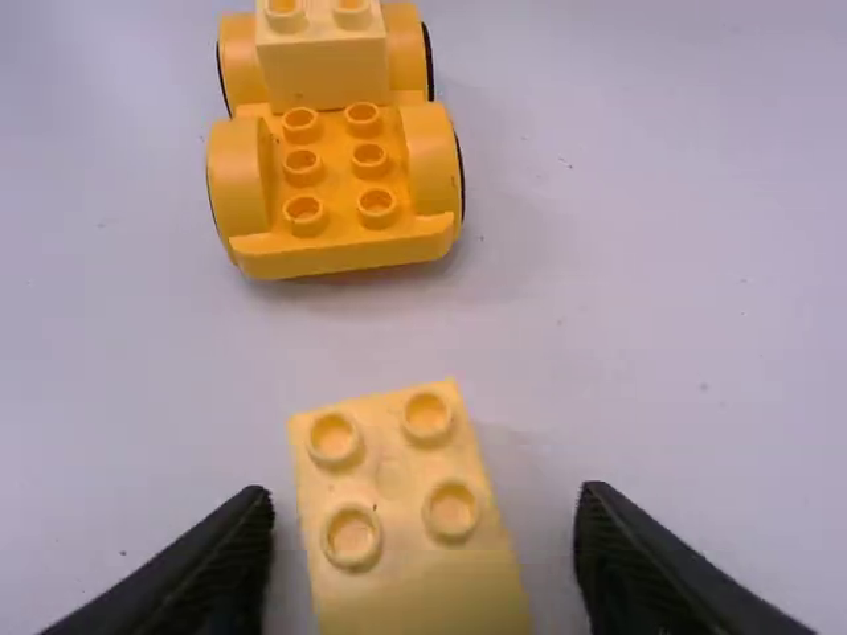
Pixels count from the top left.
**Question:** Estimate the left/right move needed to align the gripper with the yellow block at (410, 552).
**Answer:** left: 3 mm

